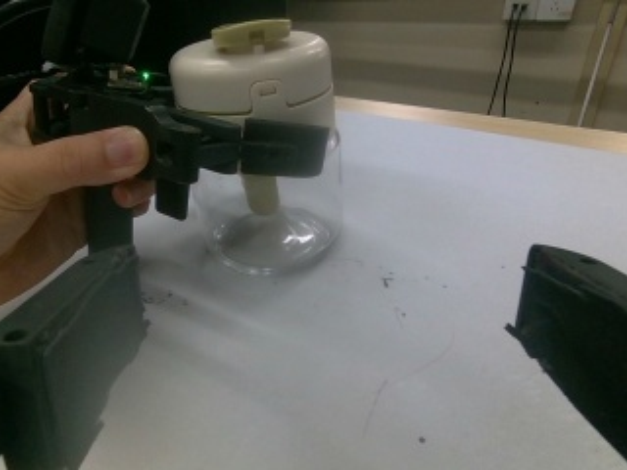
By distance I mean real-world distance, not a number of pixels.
The Euclidean distance from pixel (191, 318) to pixel (582, 47) measures one thousand four hundred twenty-seven millimetres.
The segment joining pixel (304, 187) and pixel (598, 341) has a length of one hundred fifty-seven millimetres.
Pixel (191, 318) sits two hundred fourteen millimetres from the camera.
Measured from the camera, pixel (598, 341) is seventy-six millimetres away.
From the camera, pixel (304, 187) is more distant than pixel (145, 112) by sixty millimetres.
Of the two, pixel (386, 145) and pixel (582, 47), the farther is pixel (582, 47).
A straight line from pixel (145, 112) to pixel (386, 145) would be two hundred fifty-two millimetres long.
